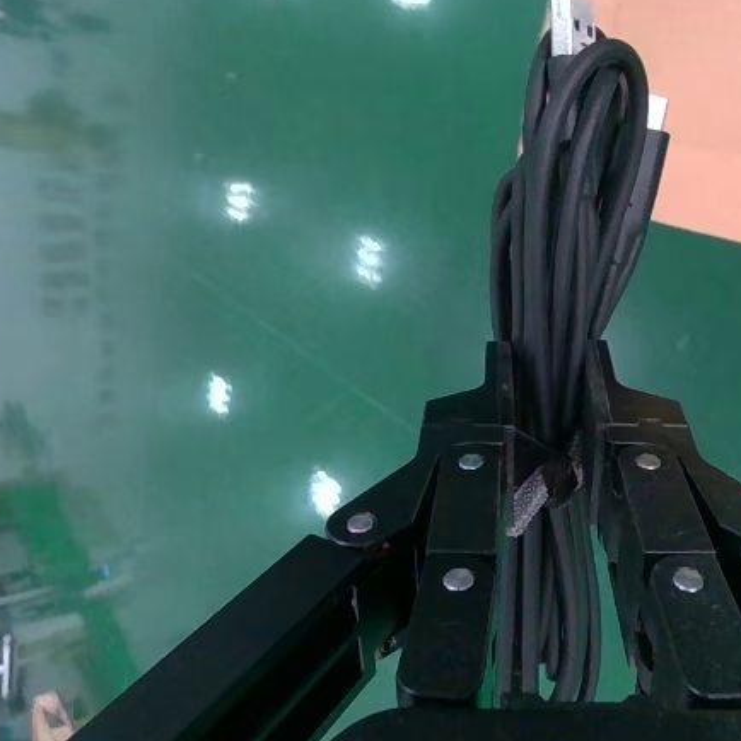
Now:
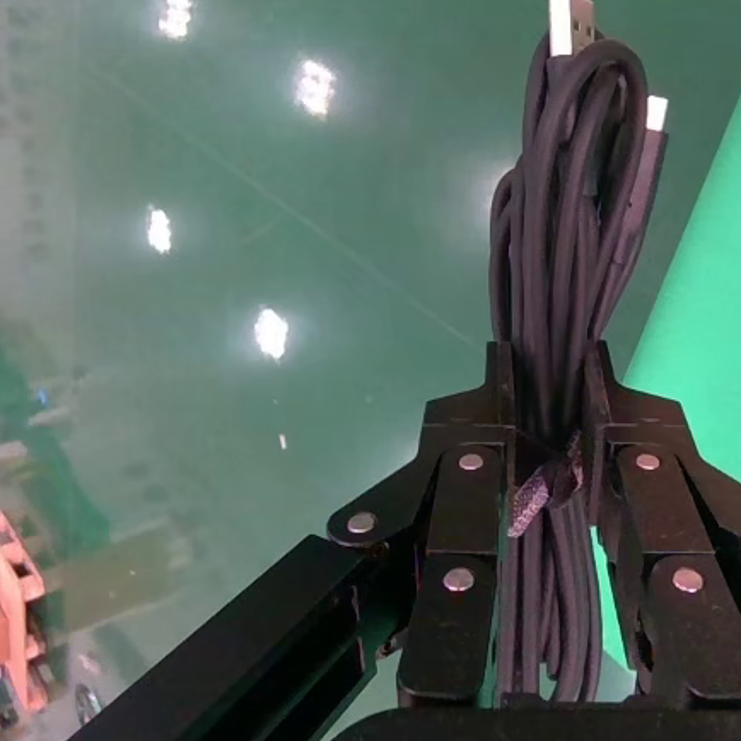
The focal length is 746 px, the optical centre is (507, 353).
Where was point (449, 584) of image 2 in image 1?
on the gripper
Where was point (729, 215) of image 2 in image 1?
out of view
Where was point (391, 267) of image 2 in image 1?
hidden
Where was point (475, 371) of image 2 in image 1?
hidden
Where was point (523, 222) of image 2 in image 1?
on the gripper
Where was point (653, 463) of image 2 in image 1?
on the gripper
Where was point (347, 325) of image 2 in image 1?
hidden
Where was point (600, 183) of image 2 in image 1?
on the gripper
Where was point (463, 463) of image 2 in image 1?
on the gripper
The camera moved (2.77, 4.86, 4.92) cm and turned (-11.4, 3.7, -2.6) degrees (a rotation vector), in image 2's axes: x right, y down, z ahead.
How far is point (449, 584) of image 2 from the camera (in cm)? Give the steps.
Same point in image 1: it moves with the camera, so can't triangulate
Estimated depth ≈ 9.4 cm
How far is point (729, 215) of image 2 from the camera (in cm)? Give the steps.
Same point in image 1: out of view, so can't triangulate
Estimated depth ≈ 40.1 cm
